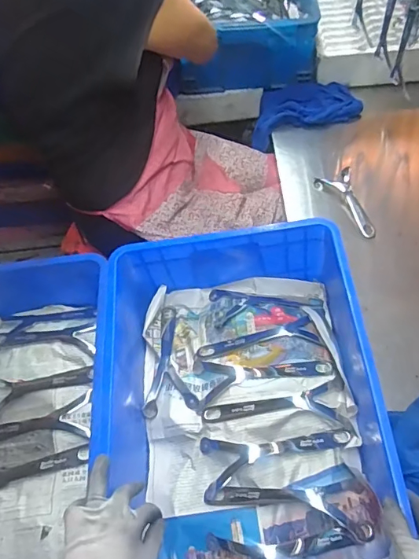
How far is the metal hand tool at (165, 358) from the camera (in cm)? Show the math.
Edge pixels: (171, 310), (196, 411)
True size across the view ≈ 17.1 cm
Apparent size = sqrt((196 - 171)^2 + (411 - 310)^2) = 104 px
Focal length ≈ 460 px
Distance = focal length * true size / apparent size = 460 * 17.1 / 104 = 75.6 cm
